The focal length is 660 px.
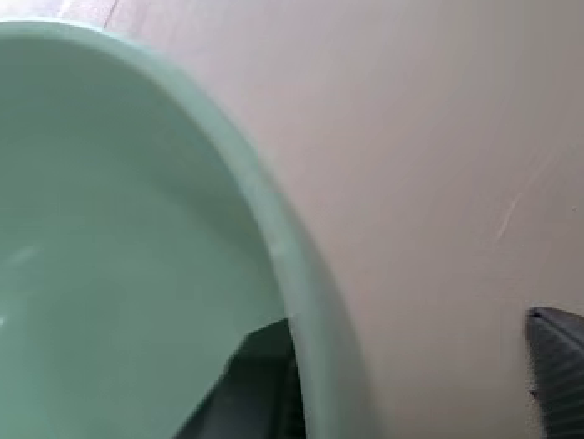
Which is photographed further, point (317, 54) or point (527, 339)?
point (317, 54)

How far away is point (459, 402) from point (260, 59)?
0.100m

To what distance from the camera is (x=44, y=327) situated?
0.132 metres

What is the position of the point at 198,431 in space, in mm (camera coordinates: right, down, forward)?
(-9, 21, 64)

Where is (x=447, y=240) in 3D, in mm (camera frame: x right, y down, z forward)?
(27, 4, 112)

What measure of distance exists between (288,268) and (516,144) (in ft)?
0.184

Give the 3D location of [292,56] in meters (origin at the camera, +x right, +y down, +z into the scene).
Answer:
(0.000, -0.038, 0.158)

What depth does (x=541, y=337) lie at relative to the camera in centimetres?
8.5

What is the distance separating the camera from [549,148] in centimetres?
10.9

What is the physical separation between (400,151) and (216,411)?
7.5 cm

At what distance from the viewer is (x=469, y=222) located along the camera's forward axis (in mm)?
112

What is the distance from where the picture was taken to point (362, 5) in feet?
0.493

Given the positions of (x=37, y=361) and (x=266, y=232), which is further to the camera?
(x=37, y=361)

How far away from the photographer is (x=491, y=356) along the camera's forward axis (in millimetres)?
98

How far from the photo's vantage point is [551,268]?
100 millimetres

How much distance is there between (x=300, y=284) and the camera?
0.076 m

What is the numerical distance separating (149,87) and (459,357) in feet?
0.200

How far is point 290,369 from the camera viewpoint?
0.222 feet

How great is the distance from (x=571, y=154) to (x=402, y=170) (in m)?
0.031

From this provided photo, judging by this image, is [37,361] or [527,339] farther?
[37,361]

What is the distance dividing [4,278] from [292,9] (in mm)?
89
